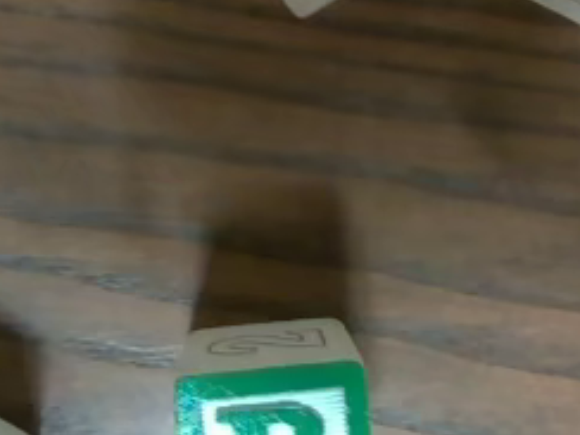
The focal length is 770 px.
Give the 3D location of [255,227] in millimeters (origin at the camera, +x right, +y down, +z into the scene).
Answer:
(-6, 2, 145)

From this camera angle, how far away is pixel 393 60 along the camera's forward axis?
0.470 feet

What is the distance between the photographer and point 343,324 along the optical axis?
0.148 m

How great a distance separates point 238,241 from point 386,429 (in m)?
0.047

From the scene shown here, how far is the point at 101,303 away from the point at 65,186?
0.87 inches

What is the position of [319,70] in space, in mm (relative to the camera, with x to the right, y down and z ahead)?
(6, -26, 143)

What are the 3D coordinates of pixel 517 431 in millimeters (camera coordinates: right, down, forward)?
(46, 43, 152)

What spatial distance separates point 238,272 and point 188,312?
0.012 meters

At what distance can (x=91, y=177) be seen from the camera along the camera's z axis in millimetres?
142

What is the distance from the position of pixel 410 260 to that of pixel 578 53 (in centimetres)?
4.9

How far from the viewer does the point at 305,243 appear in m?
0.146

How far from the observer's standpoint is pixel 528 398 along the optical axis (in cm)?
15.1

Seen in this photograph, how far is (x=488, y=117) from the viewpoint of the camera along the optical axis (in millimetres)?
145

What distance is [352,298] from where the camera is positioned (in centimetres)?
14.7

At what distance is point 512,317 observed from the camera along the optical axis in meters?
0.149

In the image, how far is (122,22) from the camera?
0.460 ft

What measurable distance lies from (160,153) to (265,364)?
0.046 meters
